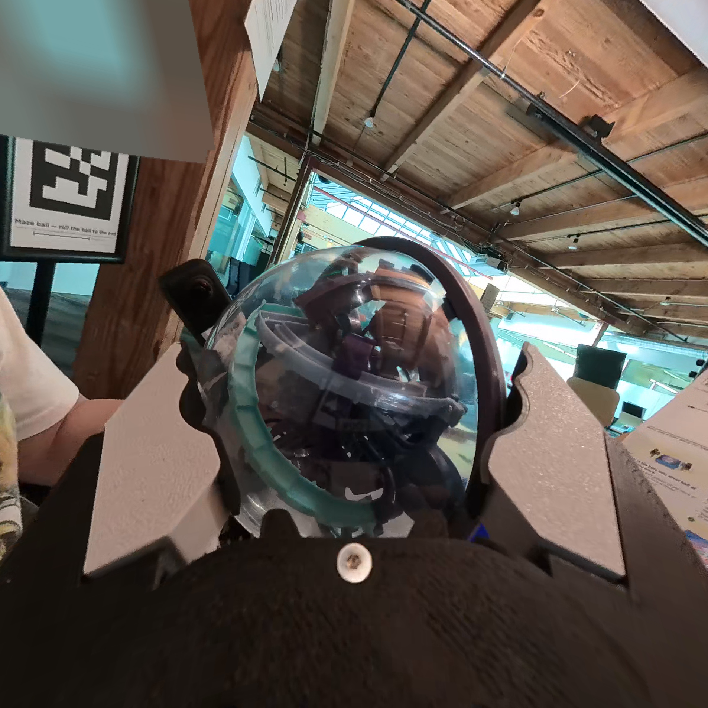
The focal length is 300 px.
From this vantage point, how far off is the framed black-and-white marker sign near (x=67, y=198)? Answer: 53.3 centimeters
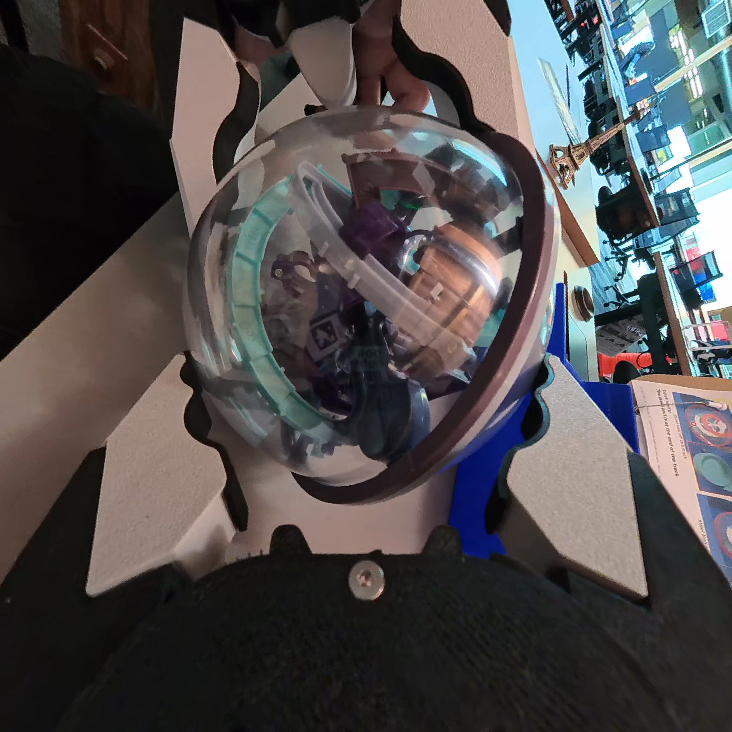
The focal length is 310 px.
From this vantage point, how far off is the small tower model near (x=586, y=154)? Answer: 71.0 centimeters
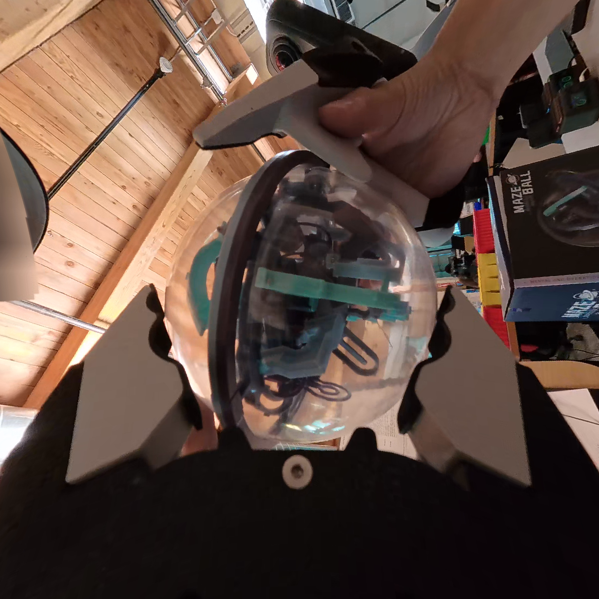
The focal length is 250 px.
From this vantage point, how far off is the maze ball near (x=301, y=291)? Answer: 9.4 centimeters
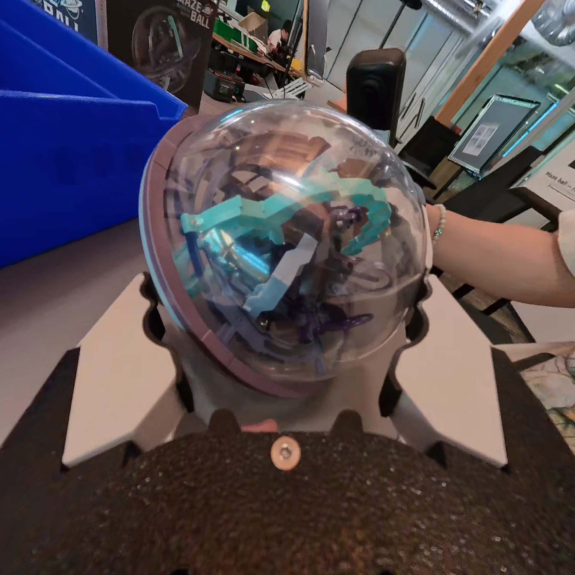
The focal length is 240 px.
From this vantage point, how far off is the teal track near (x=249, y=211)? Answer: 9.1 centimeters
